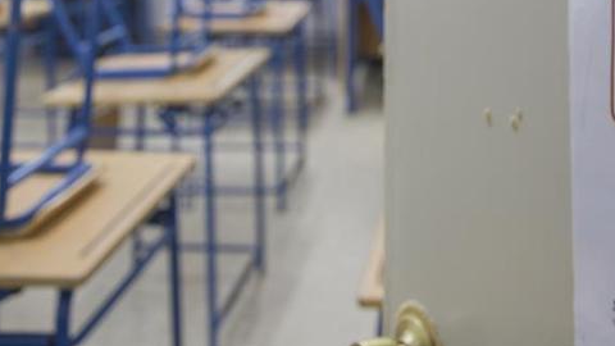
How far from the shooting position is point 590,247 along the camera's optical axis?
685 millimetres

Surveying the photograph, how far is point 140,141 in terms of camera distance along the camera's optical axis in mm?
3583

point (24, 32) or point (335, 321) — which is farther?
point (24, 32)

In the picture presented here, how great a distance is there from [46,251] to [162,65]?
156 cm

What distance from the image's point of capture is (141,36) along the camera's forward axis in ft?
26.8

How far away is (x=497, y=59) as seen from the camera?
734 mm

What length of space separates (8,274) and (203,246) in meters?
2.26

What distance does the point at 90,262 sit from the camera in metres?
1.67

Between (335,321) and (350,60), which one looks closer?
(335,321)

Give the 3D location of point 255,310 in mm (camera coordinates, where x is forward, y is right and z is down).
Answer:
(3494, -146, 390)

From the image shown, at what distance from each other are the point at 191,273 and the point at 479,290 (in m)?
3.04

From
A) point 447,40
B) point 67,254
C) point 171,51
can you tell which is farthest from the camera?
point 171,51

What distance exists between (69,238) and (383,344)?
100 cm

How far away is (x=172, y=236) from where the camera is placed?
2273mm

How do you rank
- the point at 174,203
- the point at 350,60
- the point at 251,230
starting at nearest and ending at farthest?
the point at 174,203 → the point at 251,230 → the point at 350,60

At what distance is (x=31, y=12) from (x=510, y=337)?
163 inches

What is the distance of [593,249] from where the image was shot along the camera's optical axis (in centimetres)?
68

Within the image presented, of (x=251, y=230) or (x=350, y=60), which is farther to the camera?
(x=350, y=60)

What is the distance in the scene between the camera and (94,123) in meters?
3.14

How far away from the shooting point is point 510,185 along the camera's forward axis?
2.43 feet

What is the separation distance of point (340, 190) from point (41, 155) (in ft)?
9.30

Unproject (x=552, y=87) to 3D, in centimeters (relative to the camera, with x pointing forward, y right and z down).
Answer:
(69, 14, -5)

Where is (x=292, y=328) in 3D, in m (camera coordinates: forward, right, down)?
(3.34, -0.04, 0.42)
